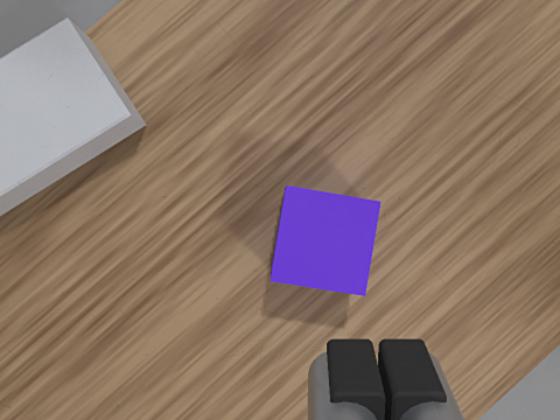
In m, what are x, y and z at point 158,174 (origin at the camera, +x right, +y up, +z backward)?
(-0.062, 0.018, -0.280)

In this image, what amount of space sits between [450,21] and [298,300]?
166 millimetres

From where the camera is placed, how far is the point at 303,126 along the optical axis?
11.05 inches

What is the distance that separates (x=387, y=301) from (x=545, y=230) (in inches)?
3.64

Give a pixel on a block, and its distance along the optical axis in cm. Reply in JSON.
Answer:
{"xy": [324, 240], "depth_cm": 23.9}

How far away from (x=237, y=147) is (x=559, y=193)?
0.17 m

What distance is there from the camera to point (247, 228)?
281mm

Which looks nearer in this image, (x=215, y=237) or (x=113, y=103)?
(x=113, y=103)

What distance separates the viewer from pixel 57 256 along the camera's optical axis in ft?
0.92

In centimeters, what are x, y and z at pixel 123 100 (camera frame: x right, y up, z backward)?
(-7.1, 5.0, -25.3)

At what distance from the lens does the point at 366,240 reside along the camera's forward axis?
23.9 centimetres

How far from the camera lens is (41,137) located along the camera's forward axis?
9.78 inches

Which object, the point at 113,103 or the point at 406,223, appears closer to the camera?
the point at 113,103

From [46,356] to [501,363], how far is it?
0.23 meters

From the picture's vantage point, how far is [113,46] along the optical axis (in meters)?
0.28

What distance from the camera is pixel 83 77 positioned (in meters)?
0.25

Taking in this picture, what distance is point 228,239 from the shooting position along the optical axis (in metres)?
0.28
